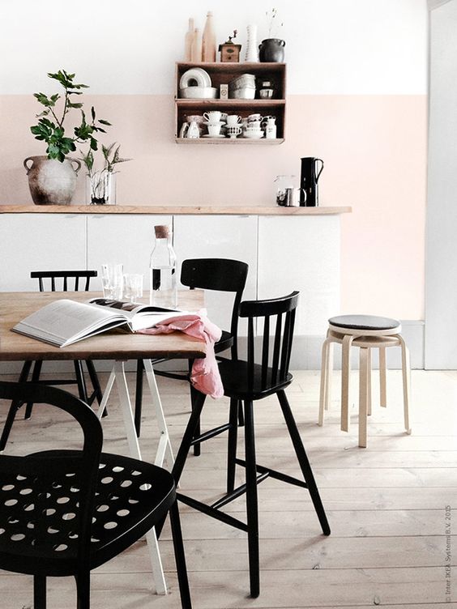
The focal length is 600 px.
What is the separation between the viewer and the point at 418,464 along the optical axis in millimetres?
2709

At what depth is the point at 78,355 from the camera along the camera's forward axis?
1.45 meters

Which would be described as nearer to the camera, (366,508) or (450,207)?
(366,508)

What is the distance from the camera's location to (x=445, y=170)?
441 cm

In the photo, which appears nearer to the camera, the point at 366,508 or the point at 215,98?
the point at 366,508

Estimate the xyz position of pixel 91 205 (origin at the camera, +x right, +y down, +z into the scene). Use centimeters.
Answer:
(-92, -66, 403)

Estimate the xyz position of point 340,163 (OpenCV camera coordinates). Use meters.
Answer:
(0.85, -1.07, 4.55)

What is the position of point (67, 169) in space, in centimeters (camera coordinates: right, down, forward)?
(-110, -92, 411)

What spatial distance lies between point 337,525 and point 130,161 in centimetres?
320

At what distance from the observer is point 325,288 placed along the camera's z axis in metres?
4.19

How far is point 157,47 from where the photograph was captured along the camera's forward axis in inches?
174

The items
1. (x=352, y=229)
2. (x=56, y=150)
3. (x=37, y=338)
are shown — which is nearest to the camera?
(x=37, y=338)

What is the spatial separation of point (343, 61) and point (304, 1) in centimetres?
52

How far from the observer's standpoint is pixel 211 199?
455 centimetres

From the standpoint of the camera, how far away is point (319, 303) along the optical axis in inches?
165

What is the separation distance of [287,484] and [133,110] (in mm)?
3087

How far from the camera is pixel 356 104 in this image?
4.50 m

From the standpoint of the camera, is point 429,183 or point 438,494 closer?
point 438,494

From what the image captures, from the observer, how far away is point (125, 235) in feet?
13.4

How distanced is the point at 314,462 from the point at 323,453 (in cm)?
13

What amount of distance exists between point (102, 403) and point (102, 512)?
4.52 feet

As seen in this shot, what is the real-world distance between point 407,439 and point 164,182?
260 cm

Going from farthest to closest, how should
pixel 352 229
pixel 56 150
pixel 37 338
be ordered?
pixel 352 229 → pixel 56 150 → pixel 37 338
